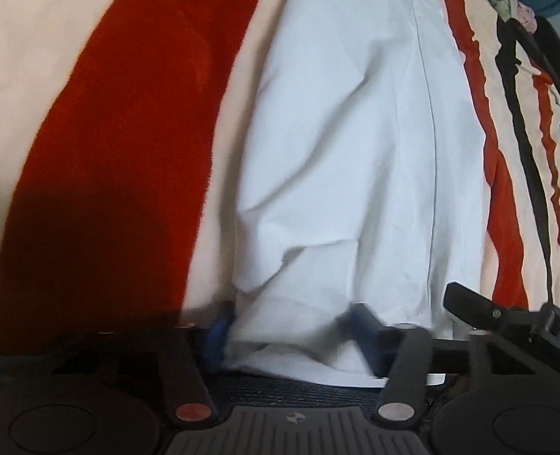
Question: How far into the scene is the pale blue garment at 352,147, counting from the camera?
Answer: 6.9 inches

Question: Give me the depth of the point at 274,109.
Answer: 6.4 inches

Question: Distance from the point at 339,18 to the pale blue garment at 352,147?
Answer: 4.3 inches

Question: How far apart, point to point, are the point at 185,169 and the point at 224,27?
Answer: 3.7 inches

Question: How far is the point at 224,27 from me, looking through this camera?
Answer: 6.9 inches

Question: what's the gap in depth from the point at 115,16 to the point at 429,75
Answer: 4.8 inches

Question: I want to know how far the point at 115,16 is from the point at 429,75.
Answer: 9.8 inches

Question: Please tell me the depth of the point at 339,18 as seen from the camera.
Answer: 8.2 inches

